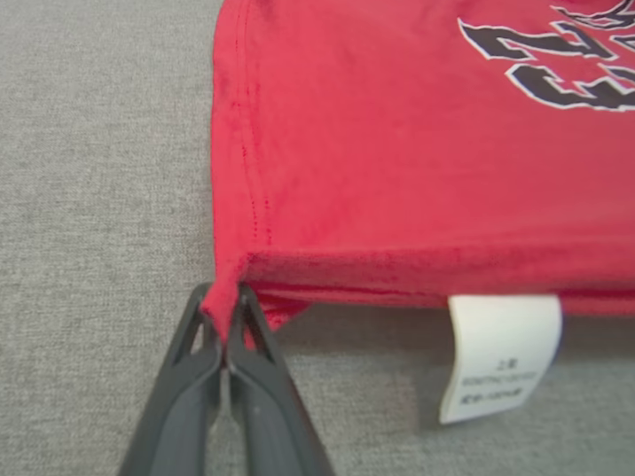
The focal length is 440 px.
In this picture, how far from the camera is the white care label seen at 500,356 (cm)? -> 11 cm
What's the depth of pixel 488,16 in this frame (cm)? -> 27 cm
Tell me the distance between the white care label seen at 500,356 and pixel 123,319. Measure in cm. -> 10 cm
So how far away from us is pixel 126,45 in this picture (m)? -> 0.22 m
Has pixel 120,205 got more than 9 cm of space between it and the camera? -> yes
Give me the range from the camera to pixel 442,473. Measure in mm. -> 120 mm
